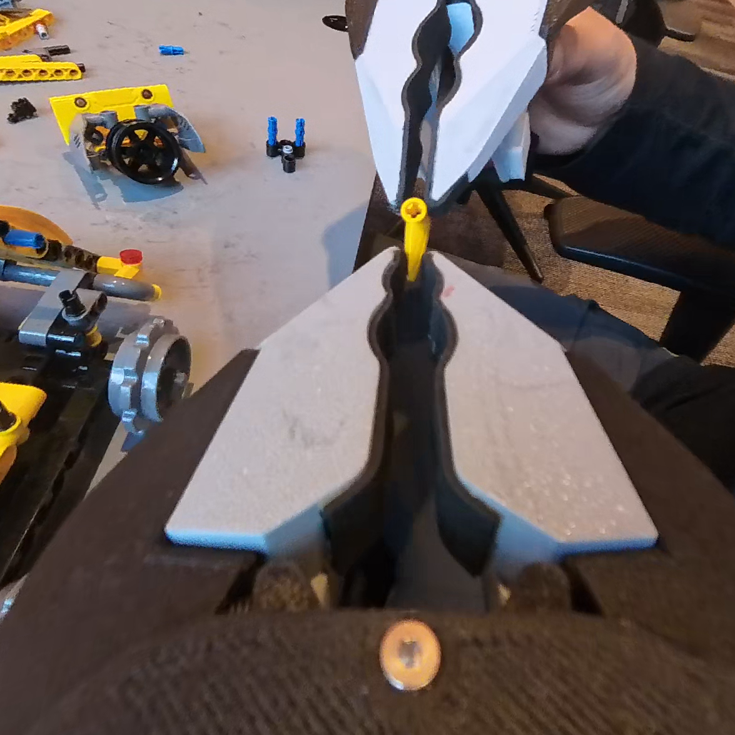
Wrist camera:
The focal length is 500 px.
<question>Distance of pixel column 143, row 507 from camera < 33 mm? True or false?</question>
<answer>False</answer>
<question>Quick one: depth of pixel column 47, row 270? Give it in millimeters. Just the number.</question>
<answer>206</answer>
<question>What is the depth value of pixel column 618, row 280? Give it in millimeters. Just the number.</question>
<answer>1309</answer>
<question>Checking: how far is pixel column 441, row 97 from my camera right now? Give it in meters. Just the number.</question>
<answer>0.190</answer>
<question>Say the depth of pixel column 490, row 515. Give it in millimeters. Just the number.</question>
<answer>70</answer>
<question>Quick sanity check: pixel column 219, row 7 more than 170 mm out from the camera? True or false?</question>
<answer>True</answer>
